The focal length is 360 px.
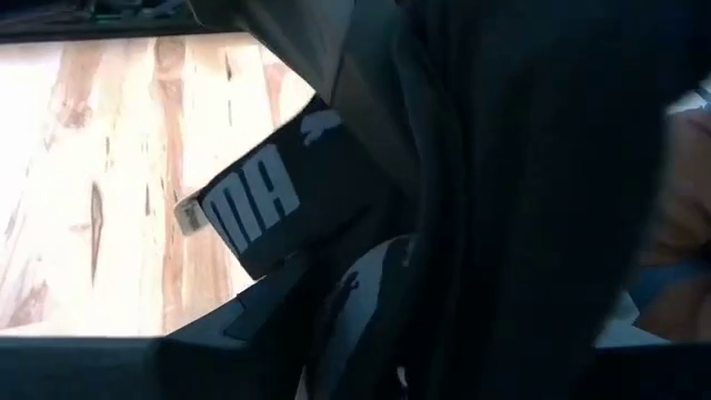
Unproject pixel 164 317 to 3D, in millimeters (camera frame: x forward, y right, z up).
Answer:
(265, -143, -84)

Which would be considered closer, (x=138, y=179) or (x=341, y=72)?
(x=341, y=72)

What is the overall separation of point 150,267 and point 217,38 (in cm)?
32.6

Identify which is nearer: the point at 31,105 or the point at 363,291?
the point at 363,291

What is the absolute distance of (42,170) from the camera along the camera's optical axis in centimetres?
32.6

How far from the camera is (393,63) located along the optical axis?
63mm

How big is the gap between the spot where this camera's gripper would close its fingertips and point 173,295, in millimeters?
230

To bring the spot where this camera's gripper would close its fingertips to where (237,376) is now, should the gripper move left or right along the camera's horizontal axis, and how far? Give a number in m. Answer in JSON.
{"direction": "left", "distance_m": 0.027}

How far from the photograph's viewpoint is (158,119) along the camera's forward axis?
37.7cm

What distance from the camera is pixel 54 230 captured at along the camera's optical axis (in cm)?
29.4

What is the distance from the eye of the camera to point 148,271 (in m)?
0.283

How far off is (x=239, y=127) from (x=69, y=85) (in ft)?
0.649

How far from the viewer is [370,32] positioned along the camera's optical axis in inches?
2.49

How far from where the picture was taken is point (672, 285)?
59.0 cm

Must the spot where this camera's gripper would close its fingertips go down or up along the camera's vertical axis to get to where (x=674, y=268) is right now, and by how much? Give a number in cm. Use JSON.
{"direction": "down", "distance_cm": 9.2}

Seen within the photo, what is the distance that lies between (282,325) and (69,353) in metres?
0.037

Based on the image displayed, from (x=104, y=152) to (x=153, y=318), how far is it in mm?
183

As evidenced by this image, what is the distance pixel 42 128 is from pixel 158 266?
0.209 meters

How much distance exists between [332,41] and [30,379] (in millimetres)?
68

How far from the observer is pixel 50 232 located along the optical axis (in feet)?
0.959

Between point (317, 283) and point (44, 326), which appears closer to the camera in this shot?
point (317, 283)

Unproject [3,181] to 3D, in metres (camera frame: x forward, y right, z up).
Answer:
(0.315, -0.313, 0.019)

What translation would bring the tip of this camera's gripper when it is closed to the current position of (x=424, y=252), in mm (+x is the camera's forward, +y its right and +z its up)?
(-49, 1, 11)

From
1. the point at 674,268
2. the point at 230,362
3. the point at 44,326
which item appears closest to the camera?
the point at 230,362

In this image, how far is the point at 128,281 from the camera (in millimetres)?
277

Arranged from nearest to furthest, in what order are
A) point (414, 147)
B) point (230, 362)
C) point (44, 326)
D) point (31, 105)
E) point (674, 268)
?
point (230, 362) → point (414, 147) → point (44, 326) → point (31, 105) → point (674, 268)

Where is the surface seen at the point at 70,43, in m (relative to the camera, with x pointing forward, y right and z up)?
(0.430, -0.348, 0.193)
